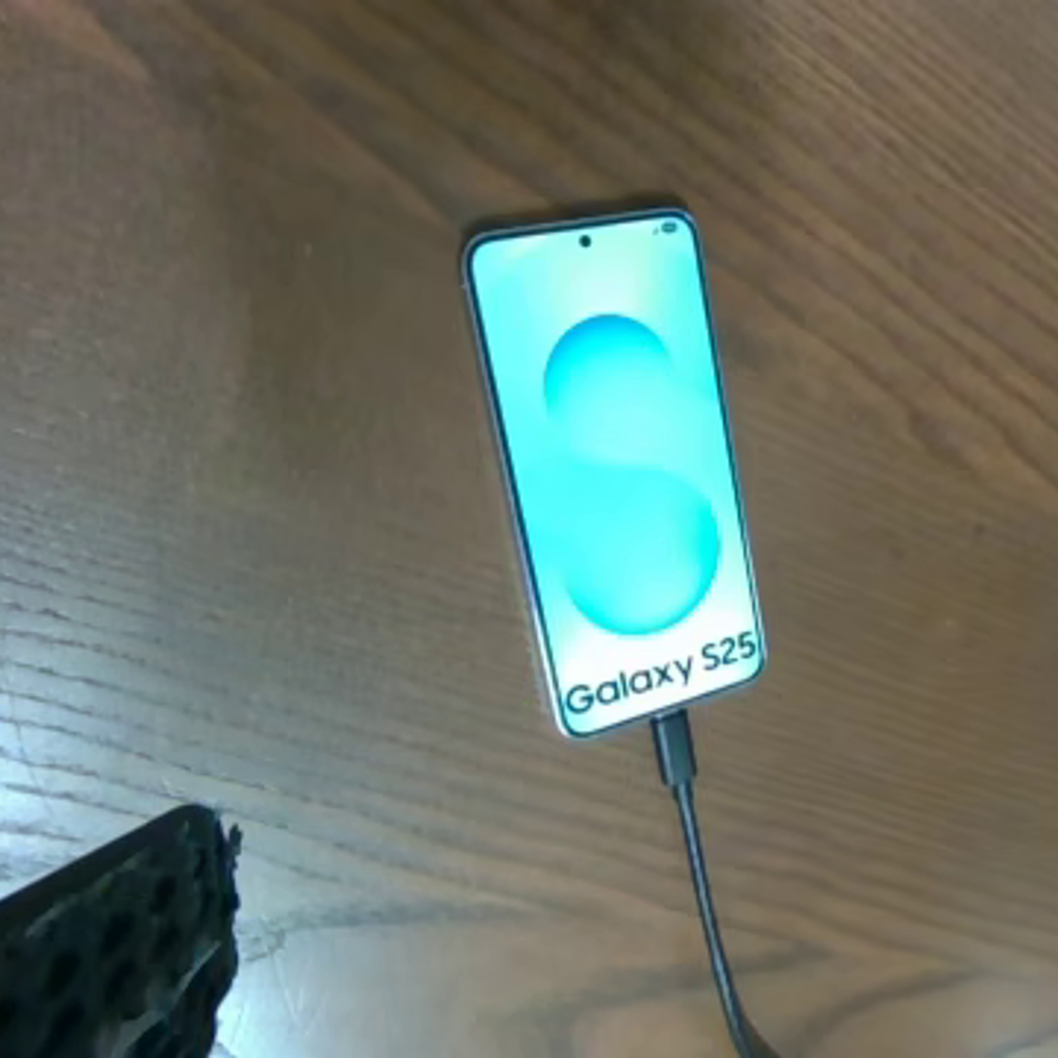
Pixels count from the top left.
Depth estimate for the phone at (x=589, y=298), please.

It's 10.5 inches away.

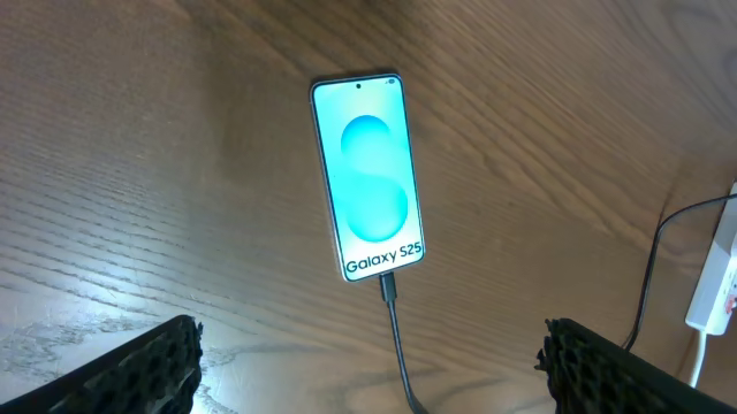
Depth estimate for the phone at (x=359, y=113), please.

It's 10.4 inches away.

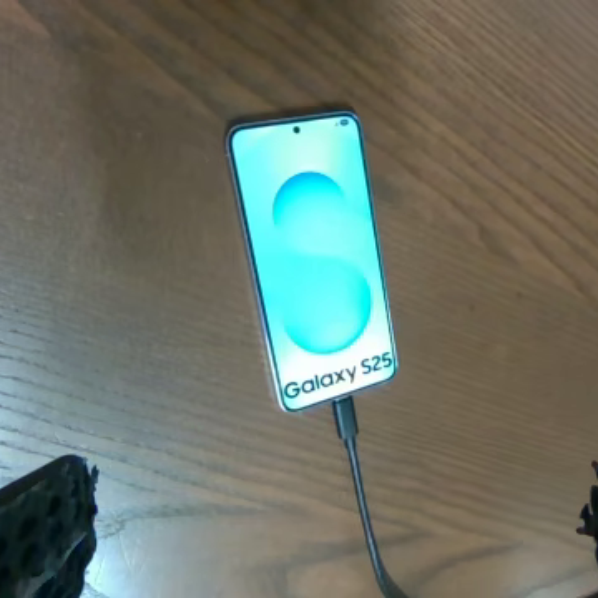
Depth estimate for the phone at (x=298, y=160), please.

It's 10.4 inches away.

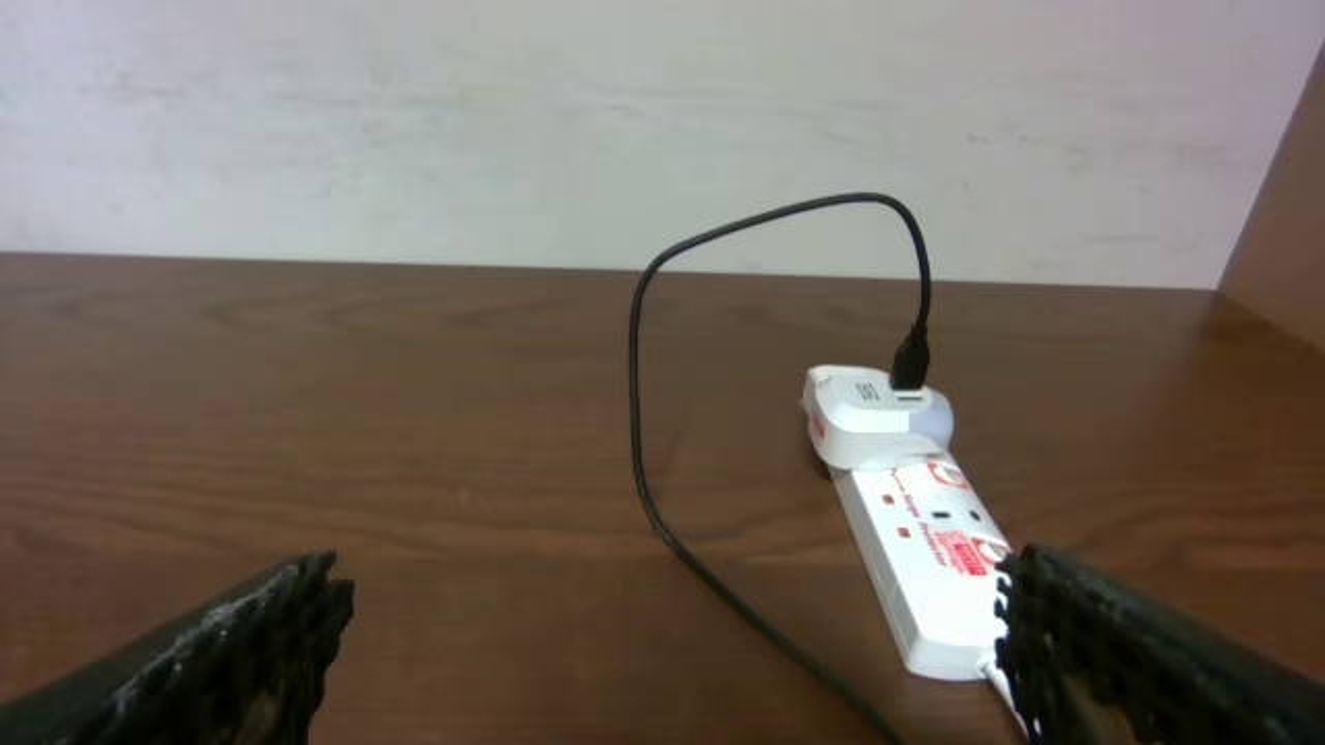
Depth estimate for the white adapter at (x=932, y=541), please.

It's 11.6 inches away.

